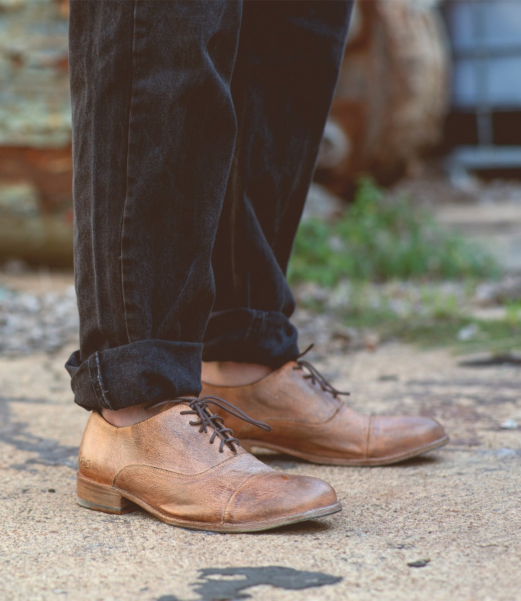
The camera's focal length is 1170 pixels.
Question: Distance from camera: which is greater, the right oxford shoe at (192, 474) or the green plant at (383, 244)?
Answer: green plant

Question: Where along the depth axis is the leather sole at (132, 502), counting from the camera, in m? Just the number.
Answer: 1.27

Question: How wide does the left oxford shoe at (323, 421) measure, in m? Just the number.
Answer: 0.10

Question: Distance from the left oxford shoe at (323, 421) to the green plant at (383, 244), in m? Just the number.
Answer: 1.63

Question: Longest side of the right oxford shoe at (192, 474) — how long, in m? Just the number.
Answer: 0.28

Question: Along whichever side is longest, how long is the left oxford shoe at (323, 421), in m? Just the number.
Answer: 0.30

